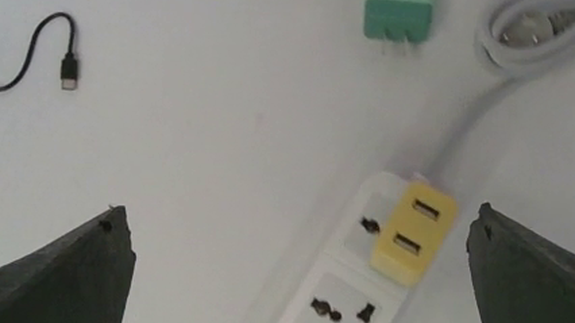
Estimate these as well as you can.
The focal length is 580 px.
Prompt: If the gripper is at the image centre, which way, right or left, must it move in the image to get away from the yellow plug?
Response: Left

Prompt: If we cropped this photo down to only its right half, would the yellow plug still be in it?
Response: Yes

